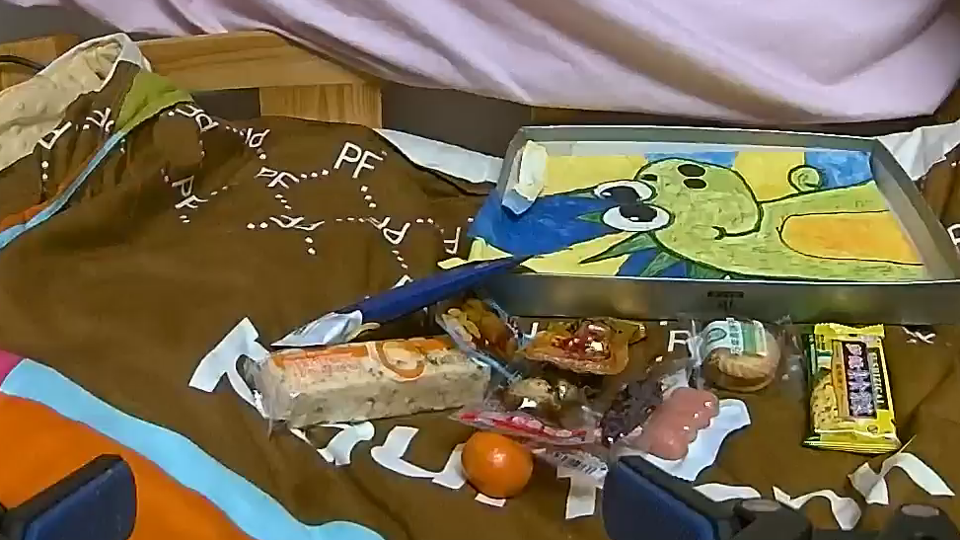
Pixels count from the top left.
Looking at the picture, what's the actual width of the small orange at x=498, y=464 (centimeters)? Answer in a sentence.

Side to side, the width of the small orange at x=498, y=464 is about 3.3 cm.

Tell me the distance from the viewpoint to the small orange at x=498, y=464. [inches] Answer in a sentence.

The distance from the camera to the small orange at x=498, y=464 is 12.5 in.

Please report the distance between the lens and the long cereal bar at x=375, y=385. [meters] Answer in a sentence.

In camera coordinates, the long cereal bar at x=375, y=385 has a depth of 0.366 m.

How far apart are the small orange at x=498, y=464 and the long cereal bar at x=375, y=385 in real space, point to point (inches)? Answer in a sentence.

From the small orange at x=498, y=464 to the long cereal bar at x=375, y=385 it is 3.1 in.

